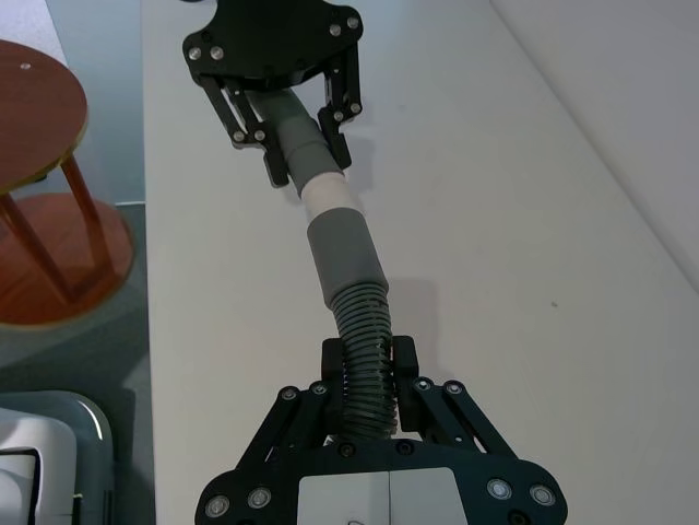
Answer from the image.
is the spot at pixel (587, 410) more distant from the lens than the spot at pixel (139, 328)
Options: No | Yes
No
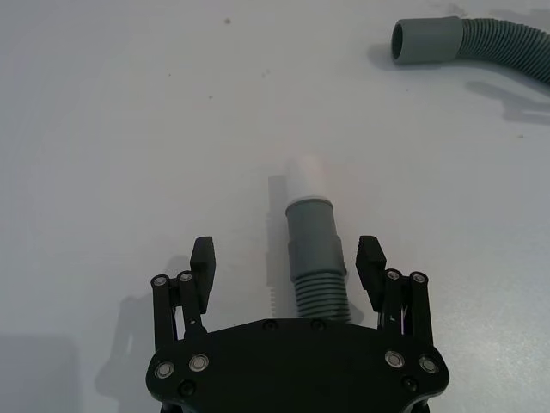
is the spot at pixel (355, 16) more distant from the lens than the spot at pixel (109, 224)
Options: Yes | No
Yes
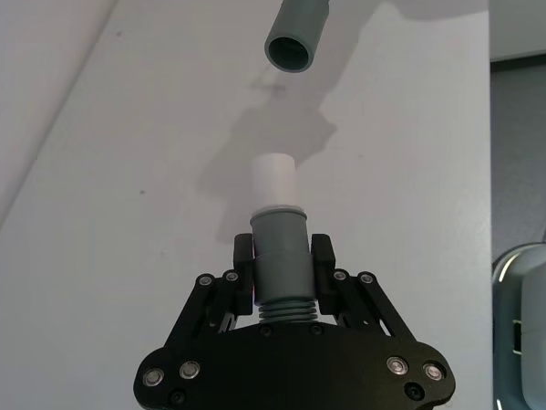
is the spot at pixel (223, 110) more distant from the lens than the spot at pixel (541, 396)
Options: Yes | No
No
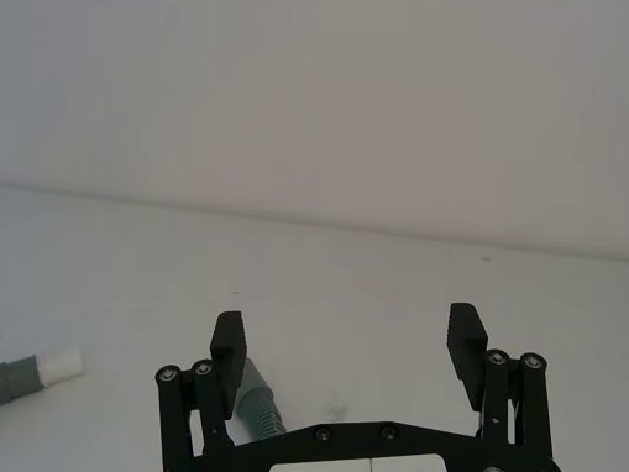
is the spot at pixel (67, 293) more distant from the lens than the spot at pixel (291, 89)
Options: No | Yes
No
